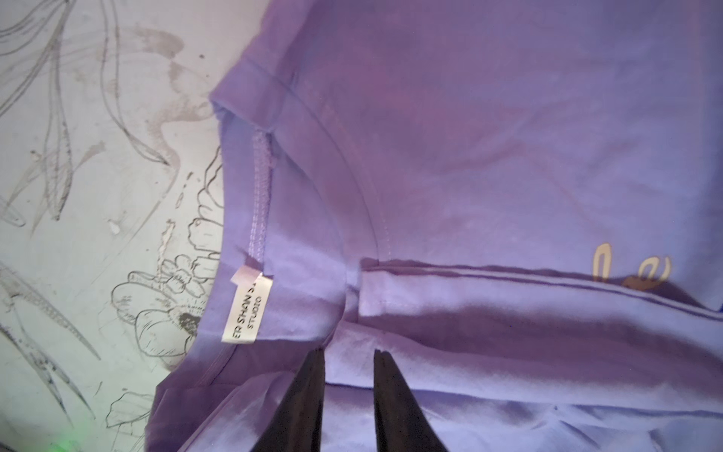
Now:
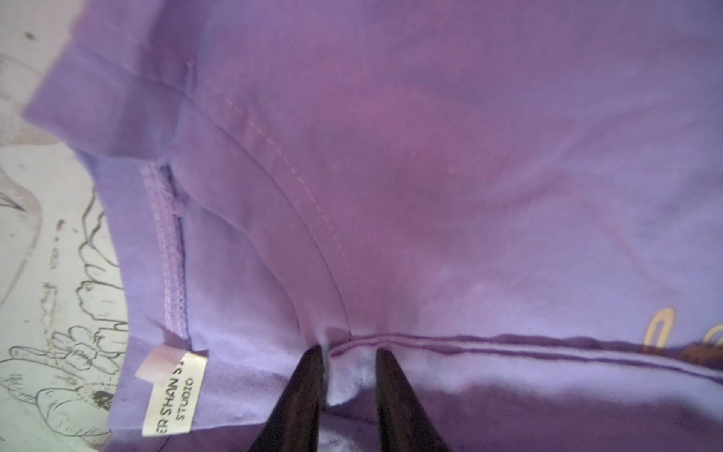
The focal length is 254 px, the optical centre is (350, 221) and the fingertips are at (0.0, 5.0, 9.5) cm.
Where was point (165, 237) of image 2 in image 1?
[260, 183]
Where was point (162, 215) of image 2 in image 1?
[261, 167]
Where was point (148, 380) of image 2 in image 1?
[232, 294]
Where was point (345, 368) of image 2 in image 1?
[373, 284]
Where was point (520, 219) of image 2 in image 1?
[493, 173]
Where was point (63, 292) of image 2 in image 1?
[179, 227]
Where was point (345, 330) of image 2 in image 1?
[374, 258]
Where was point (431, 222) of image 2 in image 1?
[435, 175]
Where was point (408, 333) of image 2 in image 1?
[420, 260]
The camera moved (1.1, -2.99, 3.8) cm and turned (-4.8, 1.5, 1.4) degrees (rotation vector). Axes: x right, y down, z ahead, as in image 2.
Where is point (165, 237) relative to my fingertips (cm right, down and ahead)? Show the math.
Match in image 1: (260, 183)
Lens distortion: small
With the camera's turn undone = (260, 183) rotated by (4.8, -1.5, -1.4) degrees = (250, 163)
Shift in x = 250 - 165 = 85 px
Pixels from centre = 250 - 350 = -100 px
Depth = (focal length * move right - pixels from centre * move ahead) / shift = (254 * 1.1 - (-100) * 3.8) / 85 = (279.4 - (-380)) / 85 = 659.4 / 85 = 7.8 cm
Right of the camera = (x - centre x) * depth / focal length = (165 - 350) * 7.8 / 254 = -5.7 cm
Down from the camera = (y - centre y) * depth / focal length = (237 - 221) * 7.8 / 254 = 0.5 cm
From the fingertips = (right, down, depth) - fingertips = (-5.7, 0.5, 7.8) - (0.0, 5.0, 9.5) = (-5.7, -4.5, -1.7) cm
Would the fingertips close on that exact spot? no
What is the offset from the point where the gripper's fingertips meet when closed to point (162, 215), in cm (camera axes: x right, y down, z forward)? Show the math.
Match in image 1: (261, 167)
Lens distortion: small
With the camera's turn undone = (261, 167) rotated by (4.8, -1.5, -1.4) degrees = (250, 146)
Shift in x = 250 - 162 = 88 px
Pixels from centre = 250 - 350 = -100 px
Depth = (focal length * move right - pixels from centre * move ahead) / shift = (254 * 1.1 - (-100) * 3.8) / 88 = (279.4 - (-380)) / 88 = 659.4 / 88 = 7.5 cm
Right of the camera = (x - centre x) * depth / focal length = (162 - 350) * 7.5 / 254 = -5.6 cm
Down from the camera = (y - centre y) * depth / focal length = (215 - 221) * 7.5 / 254 = -0.2 cm
From the fingertips = (right, down, depth) - fingertips = (-5.6, -0.2, 7.5) - (0.0, 5.0, 9.5) = (-5.6, -5.2, -2.0) cm
Would the fingertips close on that exact spot? no
